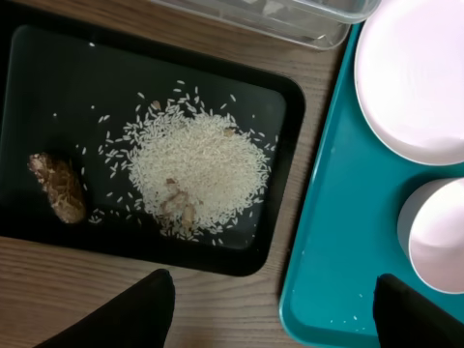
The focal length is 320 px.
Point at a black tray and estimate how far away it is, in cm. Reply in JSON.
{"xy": [72, 73], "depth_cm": 27.8}
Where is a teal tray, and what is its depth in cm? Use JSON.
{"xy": [363, 183], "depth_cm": 33.3}
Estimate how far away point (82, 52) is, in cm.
27.5
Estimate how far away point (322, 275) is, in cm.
34.6
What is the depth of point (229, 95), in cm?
29.7
